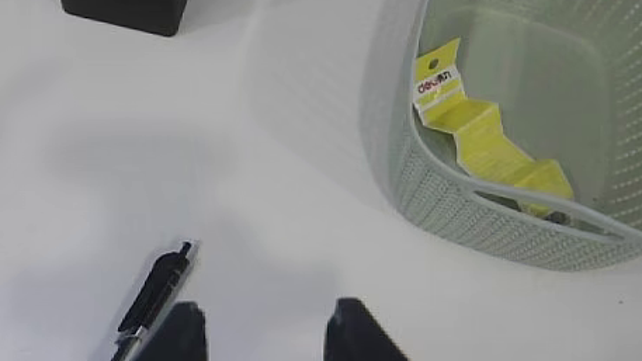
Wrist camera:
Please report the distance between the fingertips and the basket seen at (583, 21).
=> About 41.4 cm.
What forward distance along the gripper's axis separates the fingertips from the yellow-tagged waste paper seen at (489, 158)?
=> About 27.8 cm.
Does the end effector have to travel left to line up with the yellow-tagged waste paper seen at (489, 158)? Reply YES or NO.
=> NO.
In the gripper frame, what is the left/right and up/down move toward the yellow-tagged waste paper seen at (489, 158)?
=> Right by 14.1 cm / down by 8.8 cm.
